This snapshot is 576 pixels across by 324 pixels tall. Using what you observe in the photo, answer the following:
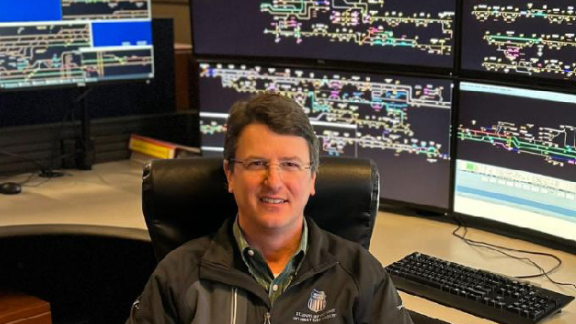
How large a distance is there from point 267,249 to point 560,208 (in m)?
0.89

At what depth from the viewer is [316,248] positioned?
1.70 meters

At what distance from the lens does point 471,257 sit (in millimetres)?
2186

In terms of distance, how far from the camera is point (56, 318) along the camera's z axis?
318 centimetres

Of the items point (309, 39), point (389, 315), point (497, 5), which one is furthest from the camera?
point (309, 39)

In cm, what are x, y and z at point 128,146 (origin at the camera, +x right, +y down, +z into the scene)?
(-61, -6, 333)

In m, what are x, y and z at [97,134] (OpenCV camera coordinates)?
(-0.71, -0.10, 3.26)

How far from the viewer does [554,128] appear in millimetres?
2160

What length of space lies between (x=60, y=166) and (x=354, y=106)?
1.21m

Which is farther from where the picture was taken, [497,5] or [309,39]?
[309,39]

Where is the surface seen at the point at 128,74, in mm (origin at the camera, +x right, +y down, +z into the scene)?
(-570, -315, 3145)

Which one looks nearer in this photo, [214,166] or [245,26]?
[214,166]

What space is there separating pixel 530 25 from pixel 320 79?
0.69m

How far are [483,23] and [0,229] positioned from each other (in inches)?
56.8

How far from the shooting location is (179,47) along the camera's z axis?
3481 millimetres

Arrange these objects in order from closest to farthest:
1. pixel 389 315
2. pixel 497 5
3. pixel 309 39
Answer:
pixel 389 315, pixel 497 5, pixel 309 39

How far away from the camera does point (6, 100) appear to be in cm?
308

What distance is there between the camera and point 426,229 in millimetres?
2434

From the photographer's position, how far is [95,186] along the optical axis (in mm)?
2948

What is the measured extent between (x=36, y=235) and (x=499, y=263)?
1268 mm

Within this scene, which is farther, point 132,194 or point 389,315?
point 132,194

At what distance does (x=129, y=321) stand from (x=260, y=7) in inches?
53.4

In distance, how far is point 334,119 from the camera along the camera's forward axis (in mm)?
2624
